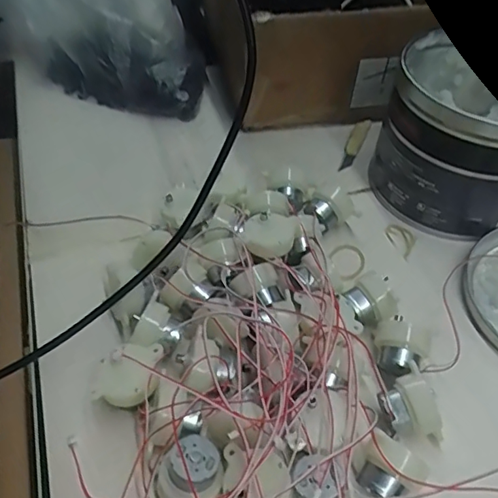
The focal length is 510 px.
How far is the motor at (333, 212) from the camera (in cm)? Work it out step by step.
Edge pixels: (304, 214), (342, 188)
Physical size across the line of sight ≈ 3.4 cm
Size in pixels = √((342 − 304)² + (214 − 188)²) = 46 px
Depth = focal length × physical size ÷ size in pixels = 510 × 3.4 ÷ 46 = 37.7 cm
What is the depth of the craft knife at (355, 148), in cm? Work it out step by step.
Edge pixels: (364, 120), (341, 170)
Physical size across the line of sight ≈ 5.0 cm
Size in pixels = √((364 − 341)² + (170 − 120)²) = 55 px
Depth = focal length × physical size ÷ size in pixels = 510 × 5.0 ÷ 55 = 46.4 cm
